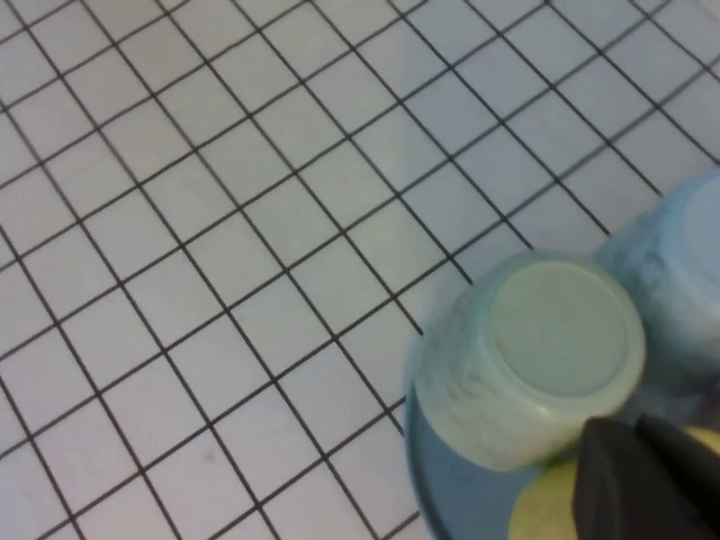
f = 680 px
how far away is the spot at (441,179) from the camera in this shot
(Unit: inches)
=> 16.0 inches
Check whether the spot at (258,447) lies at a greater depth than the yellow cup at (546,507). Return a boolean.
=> True
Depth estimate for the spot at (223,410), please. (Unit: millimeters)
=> 363 millimeters
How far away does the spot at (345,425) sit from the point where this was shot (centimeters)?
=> 35.9 centimeters
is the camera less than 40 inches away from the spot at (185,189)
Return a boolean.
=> True
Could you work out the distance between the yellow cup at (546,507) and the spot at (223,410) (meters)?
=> 0.179 meters
